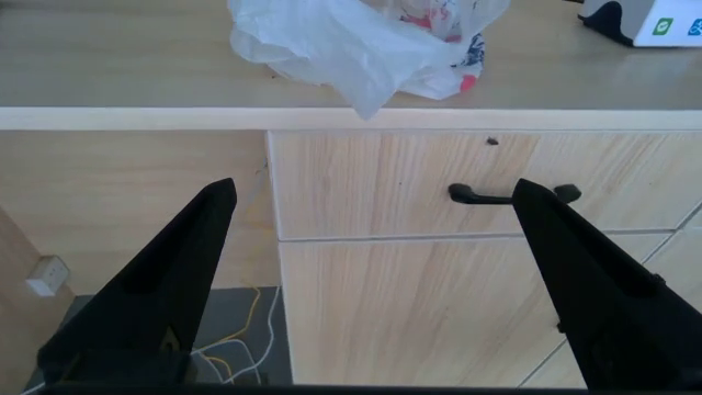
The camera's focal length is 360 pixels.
true distance the spot at pixel (124, 112) to the spot at pixel (289, 88): 121 millimeters
the spot at pixel (509, 87) distance from the spot at pixel (72, 204): 1047 millimeters
estimated depth of the spot at pixel (509, 87): 318 millimeters
distance camera to the spot at pixel (210, 328): 1127 millimeters
depth of the spot at pixel (289, 88): 289 millimeters
the spot at pixel (124, 112) distance to camera: 258 millimeters
closest between the spot at pixel (72, 204) and the spot at pixel (380, 117): the spot at pixel (380, 117)
the spot at pixel (417, 132) depth estimate: 296 millimeters
